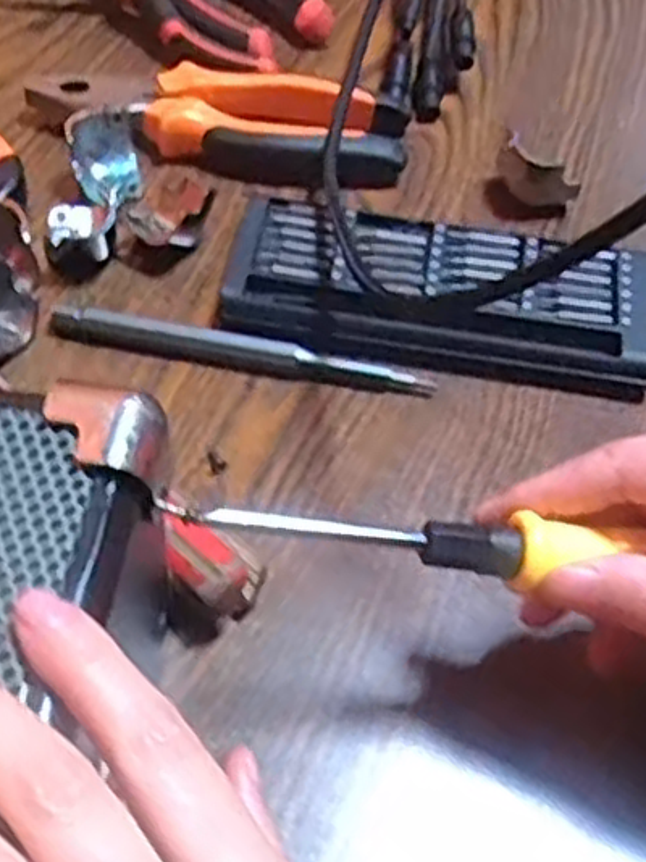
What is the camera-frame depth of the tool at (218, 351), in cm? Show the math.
Edge pixels: (51, 320), (434, 388)
True span parallel to the image plane ≈ 13.9 cm
Span in pixels = √((434 − 51)² + (388 − 320)²) = 389 px
Focal length ≈ 1010 px
Distance from the camera = focal length × true span / span in pixels = 1010 × 13.9 / 389 = 36.1 cm
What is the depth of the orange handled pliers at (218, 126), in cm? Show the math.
Edge pixels: (26, 101), (404, 143)
True span parallel to the image plane ≈ 16.1 cm
Span in pixels = √((404 − 26)² + (143 − 101)²) = 380 px
Distance from the camera = focal length × true span / span in pixels = 1010 × 16.1 / 380 = 42.8 cm
